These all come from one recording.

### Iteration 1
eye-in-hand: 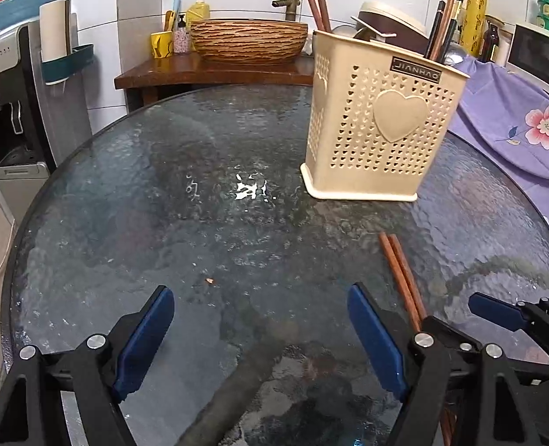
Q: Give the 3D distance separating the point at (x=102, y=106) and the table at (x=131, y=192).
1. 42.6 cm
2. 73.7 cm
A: 2

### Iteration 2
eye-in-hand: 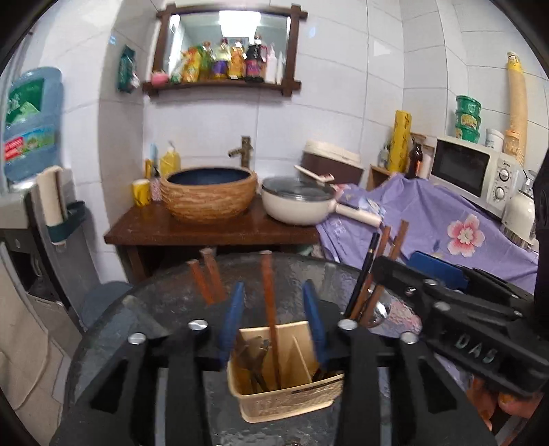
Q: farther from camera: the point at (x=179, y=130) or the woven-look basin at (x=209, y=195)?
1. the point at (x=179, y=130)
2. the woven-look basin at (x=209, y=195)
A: 1
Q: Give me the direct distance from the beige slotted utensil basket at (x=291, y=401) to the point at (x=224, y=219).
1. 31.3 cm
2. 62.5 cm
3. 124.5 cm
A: 2
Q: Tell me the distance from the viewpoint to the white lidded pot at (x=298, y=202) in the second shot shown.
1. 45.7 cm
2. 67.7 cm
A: 2
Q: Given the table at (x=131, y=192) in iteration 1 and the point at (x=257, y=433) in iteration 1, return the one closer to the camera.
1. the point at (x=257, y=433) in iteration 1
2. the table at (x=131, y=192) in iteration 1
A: 1
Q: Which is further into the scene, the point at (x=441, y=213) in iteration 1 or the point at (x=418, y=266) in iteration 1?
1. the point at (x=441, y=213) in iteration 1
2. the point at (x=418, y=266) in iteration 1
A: 1
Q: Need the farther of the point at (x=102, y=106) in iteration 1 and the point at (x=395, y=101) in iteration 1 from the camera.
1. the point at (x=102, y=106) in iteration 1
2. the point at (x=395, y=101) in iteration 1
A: 1
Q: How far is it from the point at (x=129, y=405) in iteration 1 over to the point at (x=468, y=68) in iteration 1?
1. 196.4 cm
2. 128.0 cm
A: 2
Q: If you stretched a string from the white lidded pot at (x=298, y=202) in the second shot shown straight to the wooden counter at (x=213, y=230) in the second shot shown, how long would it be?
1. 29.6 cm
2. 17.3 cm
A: 1
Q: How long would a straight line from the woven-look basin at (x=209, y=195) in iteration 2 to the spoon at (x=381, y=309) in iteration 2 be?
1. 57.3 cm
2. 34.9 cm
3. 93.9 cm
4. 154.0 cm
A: 1
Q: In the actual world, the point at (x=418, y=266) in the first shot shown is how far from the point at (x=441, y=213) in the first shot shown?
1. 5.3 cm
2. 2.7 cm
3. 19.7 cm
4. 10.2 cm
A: 4
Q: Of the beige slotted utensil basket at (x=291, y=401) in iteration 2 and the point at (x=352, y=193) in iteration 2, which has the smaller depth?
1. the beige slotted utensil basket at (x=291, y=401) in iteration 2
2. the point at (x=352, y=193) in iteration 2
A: 1
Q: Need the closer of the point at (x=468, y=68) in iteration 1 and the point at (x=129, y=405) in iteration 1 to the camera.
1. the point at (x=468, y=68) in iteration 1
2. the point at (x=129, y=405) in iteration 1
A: 2
